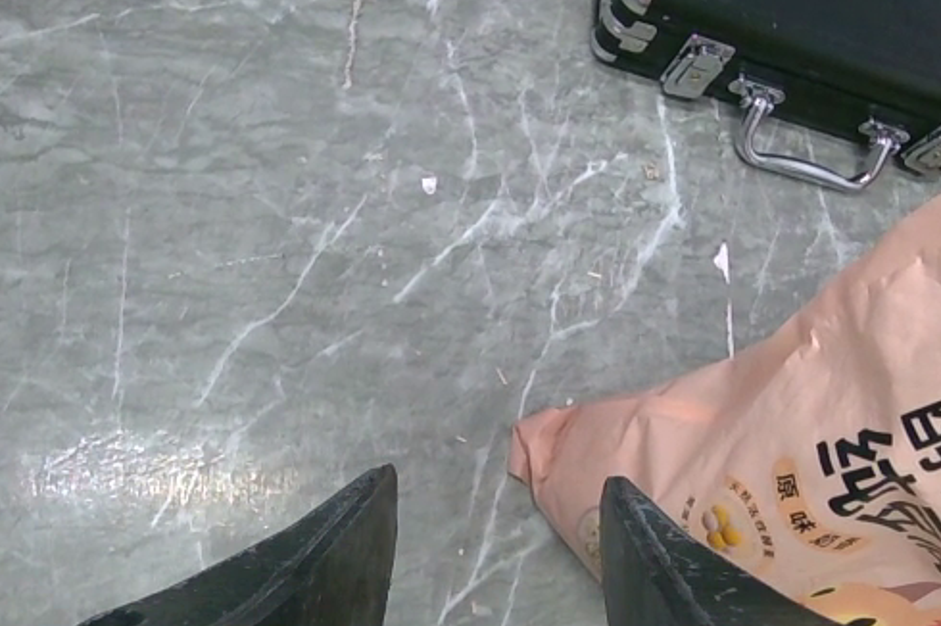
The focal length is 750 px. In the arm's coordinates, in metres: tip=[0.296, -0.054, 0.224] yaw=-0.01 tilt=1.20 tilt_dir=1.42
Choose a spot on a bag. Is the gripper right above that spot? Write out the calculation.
Bag: pixel (920, 459)
Where the gripper would land: (359, 561)
Offset right in the image ~ 0.120 m
Offset up in the image ~ 0.017 m
Image right, in the arm's axes = (cos(yaw), sin(yaw)) = (cos(-0.01), sin(-0.01)) = (1.000, -0.010)
Image up, in the arm's axes = (-sin(yaw), cos(yaw)) = (0.010, 1.000)
Move = offset right * image right + offset up * image up = 0.120 * (1.000, -0.010) + 0.017 * (0.010, 1.000) = (0.120, 0.016) m
Target = tip + move = (0.296, -0.054) + (0.120, 0.016) = (0.416, -0.038) m
Length of the move = sqrt(0.120**2 + 0.016**2) = 0.121 m
Lined up (within 0.02 m)? 0.121 >= 0.02, so no
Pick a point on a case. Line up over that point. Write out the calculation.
Case: pixel (886, 39)
Where the gripper would land: (359, 561)
Offset right in the image ~ 0.274 m
Offset up in the image ~ 0.308 m
Image right, in the arm's axes = (cos(yaw), sin(yaw)) = (cos(-0.01), sin(-0.01)) = (1.000, -0.010)
Image up, in the arm's axes = (-sin(yaw), cos(yaw)) = (0.010, 1.000)
Move = offset right * image right + offset up * image up = 0.274 * (1.000, -0.010) + 0.308 * (0.010, 1.000) = (0.277, 0.305) m
Target = tip + move = (0.296, -0.054) + (0.277, 0.305) = (0.573, 0.251) m
Length of the move = sqrt(0.277**2 + 0.305**2) = 0.412 m
Lined up before moving (within 0.02 m)? 0.412 >= 0.02, so no
